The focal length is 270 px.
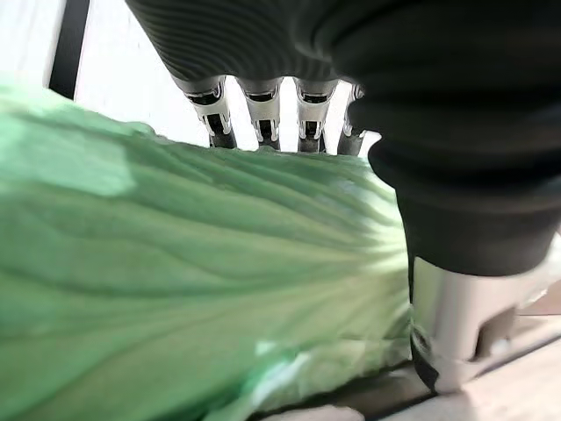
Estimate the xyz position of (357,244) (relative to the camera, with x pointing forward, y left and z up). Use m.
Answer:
(0.096, -0.027, -0.012)

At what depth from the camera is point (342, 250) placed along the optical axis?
0.308 feet

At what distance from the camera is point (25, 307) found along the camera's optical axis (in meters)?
0.066

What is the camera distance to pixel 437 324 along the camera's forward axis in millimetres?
71

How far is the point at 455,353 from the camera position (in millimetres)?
73

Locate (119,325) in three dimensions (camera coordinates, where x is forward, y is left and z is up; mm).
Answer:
(72, 42, -30)

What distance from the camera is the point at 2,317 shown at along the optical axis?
6.3 cm

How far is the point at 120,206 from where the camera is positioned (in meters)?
0.081

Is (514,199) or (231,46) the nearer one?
(514,199)

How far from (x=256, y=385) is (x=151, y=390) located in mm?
28

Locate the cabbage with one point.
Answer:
(176, 263)

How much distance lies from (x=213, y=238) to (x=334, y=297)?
0.044 meters

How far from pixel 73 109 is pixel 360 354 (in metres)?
0.123

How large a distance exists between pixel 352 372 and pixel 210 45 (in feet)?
0.335

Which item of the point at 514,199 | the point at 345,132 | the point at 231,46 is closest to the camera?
the point at 514,199

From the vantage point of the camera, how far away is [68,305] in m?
0.070

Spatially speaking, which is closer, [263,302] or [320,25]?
[320,25]

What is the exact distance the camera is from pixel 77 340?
0.222 feet
